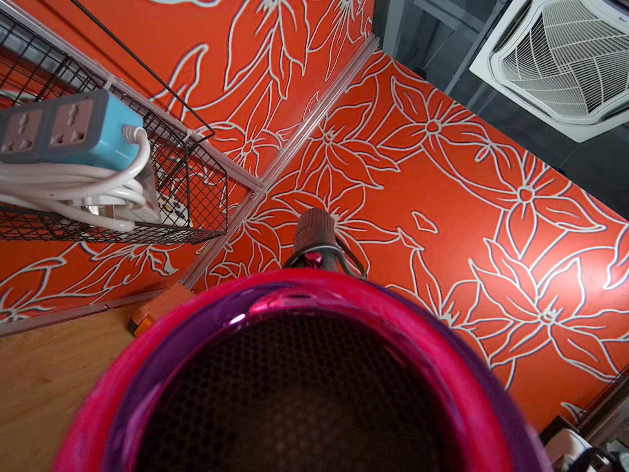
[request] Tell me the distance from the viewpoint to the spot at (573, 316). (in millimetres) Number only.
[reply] 701
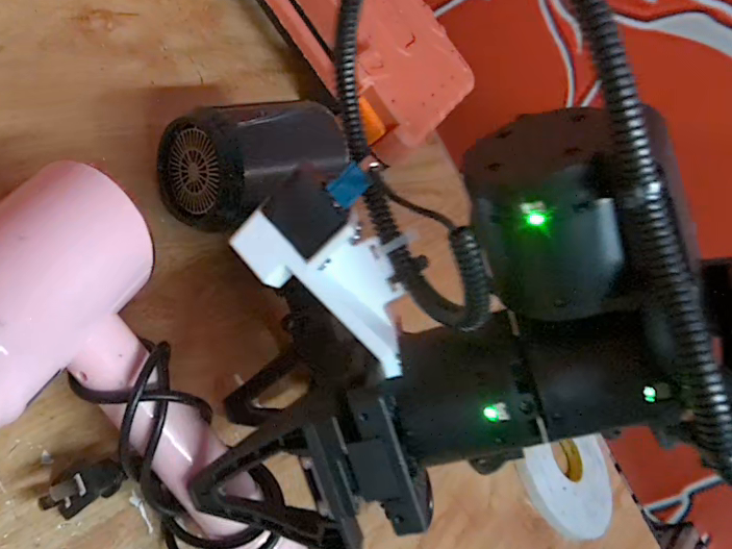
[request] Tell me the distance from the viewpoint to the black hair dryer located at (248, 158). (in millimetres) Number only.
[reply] 411
